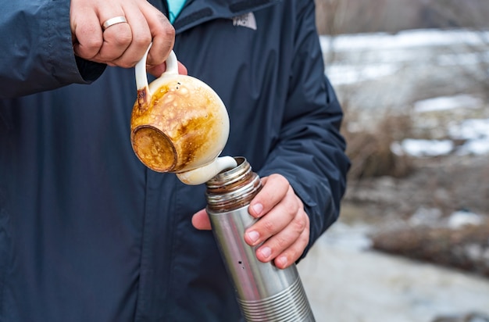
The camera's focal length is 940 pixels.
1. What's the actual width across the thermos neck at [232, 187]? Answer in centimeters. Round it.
6 centimeters
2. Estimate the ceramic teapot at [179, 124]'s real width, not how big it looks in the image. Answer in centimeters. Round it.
9 centimeters
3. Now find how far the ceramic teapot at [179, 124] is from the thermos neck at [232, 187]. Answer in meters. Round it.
0.10 meters
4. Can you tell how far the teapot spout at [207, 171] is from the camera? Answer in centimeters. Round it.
93 centimeters
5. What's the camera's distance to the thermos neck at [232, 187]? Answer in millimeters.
949 millimeters
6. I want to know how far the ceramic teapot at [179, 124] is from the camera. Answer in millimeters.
882 millimeters
